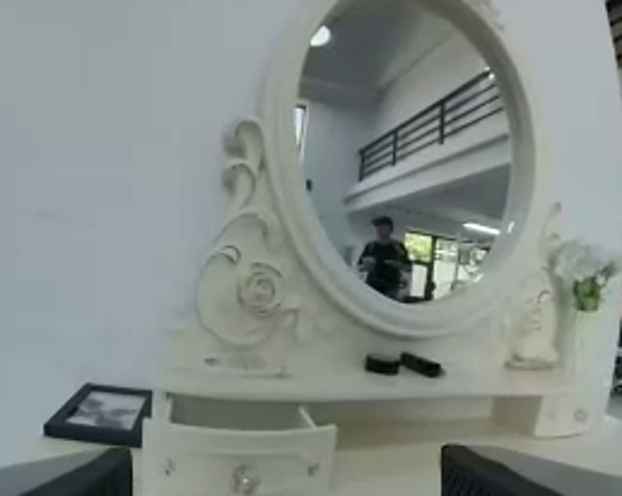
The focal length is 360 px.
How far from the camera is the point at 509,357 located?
60.7 centimetres

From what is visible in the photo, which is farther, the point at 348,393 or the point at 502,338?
the point at 502,338

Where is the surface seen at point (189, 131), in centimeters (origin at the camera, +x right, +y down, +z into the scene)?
(-17.5, -17.2, 50.3)

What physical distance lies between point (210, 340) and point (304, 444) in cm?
21.4

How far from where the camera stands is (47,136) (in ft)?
1.485

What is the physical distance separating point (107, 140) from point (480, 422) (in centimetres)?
74.7

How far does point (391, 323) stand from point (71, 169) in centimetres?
52.0

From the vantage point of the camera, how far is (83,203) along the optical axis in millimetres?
464

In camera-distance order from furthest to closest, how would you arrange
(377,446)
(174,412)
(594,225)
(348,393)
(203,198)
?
1. (594,225)
2. (203,198)
3. (377,446)
4. (348,393)
5. (174,412)

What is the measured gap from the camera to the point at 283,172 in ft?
1.599

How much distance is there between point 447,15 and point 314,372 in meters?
0.679

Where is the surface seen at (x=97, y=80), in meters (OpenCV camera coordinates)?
(-0.313, -0.256, 0.473)

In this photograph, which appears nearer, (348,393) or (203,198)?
(348,393)

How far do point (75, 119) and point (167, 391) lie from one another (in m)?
0.415

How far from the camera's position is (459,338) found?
57.6 centimetres

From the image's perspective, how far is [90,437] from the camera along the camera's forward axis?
1.073 feet

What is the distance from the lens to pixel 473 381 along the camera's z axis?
19.00 inches

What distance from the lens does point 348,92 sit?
55.7cm

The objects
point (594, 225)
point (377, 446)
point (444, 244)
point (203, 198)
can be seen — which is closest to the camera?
point (377, 446)

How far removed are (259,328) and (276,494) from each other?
233 mm

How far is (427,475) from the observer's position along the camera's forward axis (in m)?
0.366

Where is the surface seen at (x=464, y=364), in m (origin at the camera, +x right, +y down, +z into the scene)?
(0.262, 0.196, 0.577)

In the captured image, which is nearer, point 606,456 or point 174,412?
point 174,412
